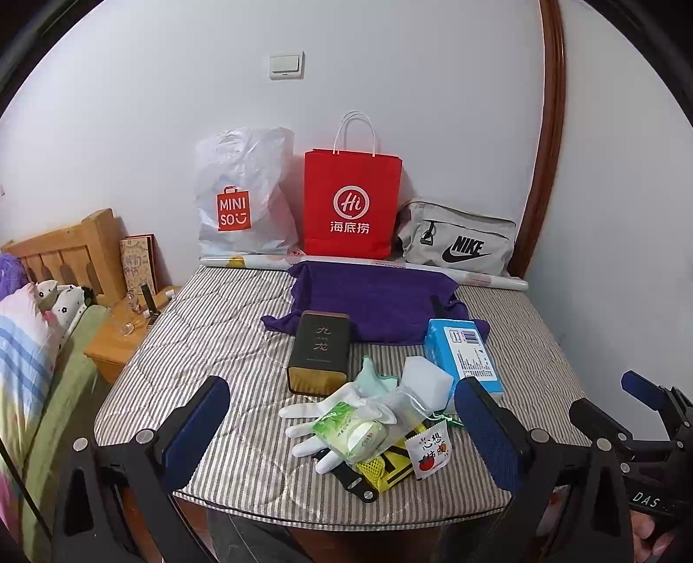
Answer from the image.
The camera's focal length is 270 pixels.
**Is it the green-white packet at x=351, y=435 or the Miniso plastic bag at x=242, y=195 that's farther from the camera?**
The Miniso plastic bag

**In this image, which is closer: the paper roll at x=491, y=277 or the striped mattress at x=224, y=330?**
The striped mattress

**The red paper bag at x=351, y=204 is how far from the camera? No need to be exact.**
63 cm

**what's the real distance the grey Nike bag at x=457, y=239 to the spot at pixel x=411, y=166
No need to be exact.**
24 cm

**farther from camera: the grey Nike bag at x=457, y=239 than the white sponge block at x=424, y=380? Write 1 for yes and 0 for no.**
1

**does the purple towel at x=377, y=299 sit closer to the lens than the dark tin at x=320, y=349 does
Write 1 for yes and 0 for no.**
0

